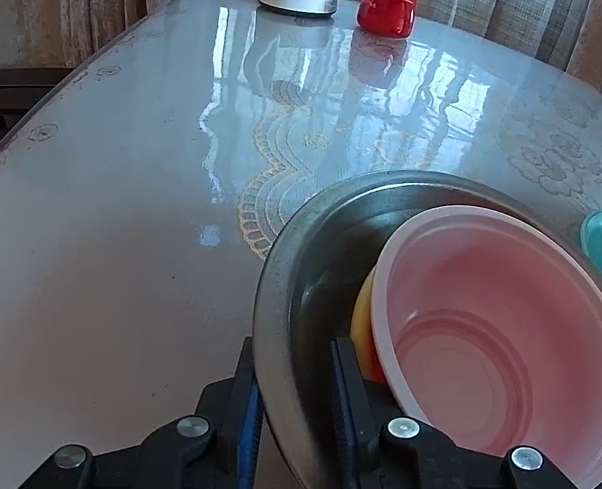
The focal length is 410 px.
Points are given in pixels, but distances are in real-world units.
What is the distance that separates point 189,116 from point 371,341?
25.9 cm

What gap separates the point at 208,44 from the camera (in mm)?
430

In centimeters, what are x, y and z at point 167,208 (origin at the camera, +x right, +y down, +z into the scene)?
(-7.9, -2.1, 23.0)

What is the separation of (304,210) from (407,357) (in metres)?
0.073

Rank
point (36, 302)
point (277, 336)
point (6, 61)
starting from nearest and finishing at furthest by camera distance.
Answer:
point (277, 336), point (36, 302), point (6, 61)

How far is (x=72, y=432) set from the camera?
0.436 ft

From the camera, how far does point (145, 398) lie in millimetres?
151

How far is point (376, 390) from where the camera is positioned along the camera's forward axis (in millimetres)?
99

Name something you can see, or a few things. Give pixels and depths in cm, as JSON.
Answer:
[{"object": "steel basin", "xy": [301, 269], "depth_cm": 12.8}, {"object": "pink bowl", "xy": [507, 347], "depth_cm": 16.2}]

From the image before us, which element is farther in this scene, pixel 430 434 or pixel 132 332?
pixel 132 332

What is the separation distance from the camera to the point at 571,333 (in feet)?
0.475

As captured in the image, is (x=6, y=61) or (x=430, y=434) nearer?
(x=430, y=434)

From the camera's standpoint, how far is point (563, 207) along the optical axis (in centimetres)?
31.6

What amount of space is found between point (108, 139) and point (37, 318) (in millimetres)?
156

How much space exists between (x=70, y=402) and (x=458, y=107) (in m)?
0.451

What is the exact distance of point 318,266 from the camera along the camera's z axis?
0.141 meters

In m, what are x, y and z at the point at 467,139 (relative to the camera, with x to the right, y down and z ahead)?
(0.163, -0.102, 0.366)

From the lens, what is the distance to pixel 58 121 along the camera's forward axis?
0.916ft
